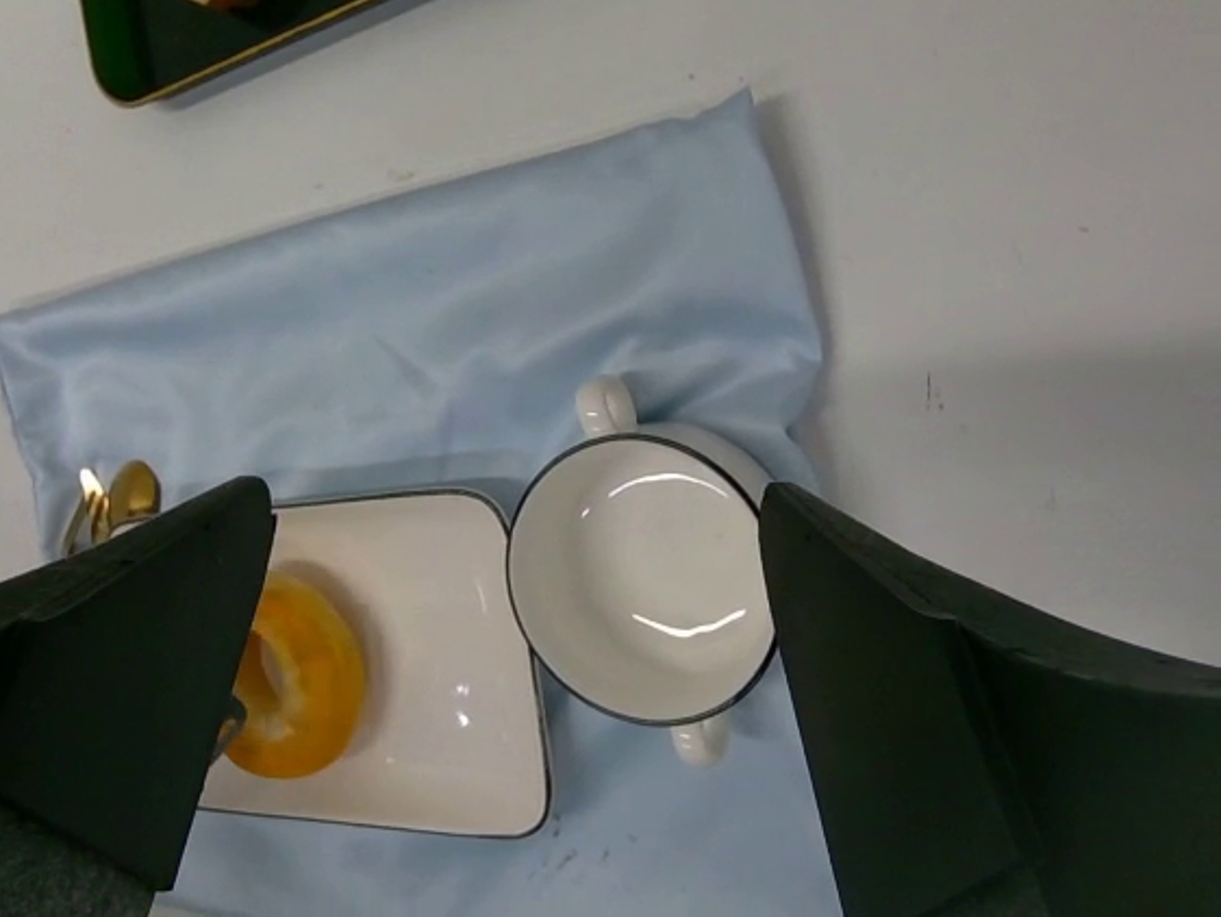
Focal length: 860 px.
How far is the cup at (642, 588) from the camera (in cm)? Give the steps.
True size ≈ 11.1 cm
Opposite edges: (585, 699), (720, 439)
Size in the image = √((720 - 585)² + (699 - 439)²) = 293 px
Distance = focal length · true size / size in the image = 860 · 11.1 / 293 = 32.6 cm
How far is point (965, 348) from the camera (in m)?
0.305
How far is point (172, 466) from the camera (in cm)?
46.7
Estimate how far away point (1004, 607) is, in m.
0.089
